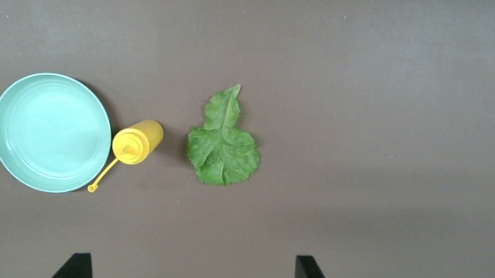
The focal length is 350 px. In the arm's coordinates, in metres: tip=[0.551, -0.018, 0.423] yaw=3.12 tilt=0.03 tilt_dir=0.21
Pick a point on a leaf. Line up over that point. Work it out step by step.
Leaf: pixel (224, 155)
Spot straight below the gripper: (217, 143)
Offset right in the image ~ 0.010 m
Offset up in the image ~ -0.023 m
Image right, in the arm's axes = (cos(yaw), sin(yaw)) = (cos(3.12), sin(3.12)) = (-1.000, 0.022)
Image up, in the arm's axes = (-sin(yaw), cos(yaw)) = (-0.022, -1.000)
Move = offset right * image right + offset up * image up = 0.010 * (-1.000, 0.022) + (-0.023) * (-0.022, -1.000) = (-0.009, 0.023) m
Target = tip + move = (0.551, -0.018) + (-0.009, 0.023) = (0.542, 0.005) m
Distance to move = sqrt((-0.009)**2 + 0.023**2) = 0.025 m
Lined up before the move (within 0.02 m)? 0.025 >= 0.02, so no
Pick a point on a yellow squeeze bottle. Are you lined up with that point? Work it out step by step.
Yellow squeeze bottle: pixel (134, 142)
Spot straight below the gripper: (217, 143)
Offset right in the image ~ -0.100 m
Offset up in the image ~ 0.021 m
Image right, in the arm's axes = (cos(yaw), sin(yaw)) = (cos(3.12), sin(3.12)) = (-1.000, 0.022)
Image up, in the arm's axes = (-sin(yaw), cos(yaw)) = (-0.022, -1.000)
Move = offset right * image right + offset up * image up = -0.100 * (-1.000, 0.022) + 0.021 * (-0.022, -1.000) = (0.100, -0.023) m
Target = tip + move = (0.551, -0.018) + (0.100, -0.023) = (0.651, -0.041) m
Distance to move = sqrt(0.100**2 + (-0.023)**2) = 0.103 m
Lined up (within 0.02 m)? 0.103 >= 0.02, so no
